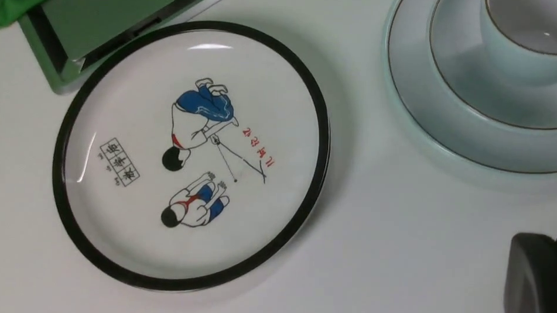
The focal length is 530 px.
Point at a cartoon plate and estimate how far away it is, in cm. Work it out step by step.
Pixel: (190, 155)
Edges: (53, 175), (327, 138)
Span in the image = √((327 − 53)² + (175 − 138)²) = 276 px
True span ≈ 18.7 cm
Depth = focal length × true span ÷ span in the image = 530 × 18.7 ÷ 276 = 35.9 cm
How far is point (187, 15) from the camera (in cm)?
41.8
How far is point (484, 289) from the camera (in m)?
0.325
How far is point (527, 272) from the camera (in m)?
0.103
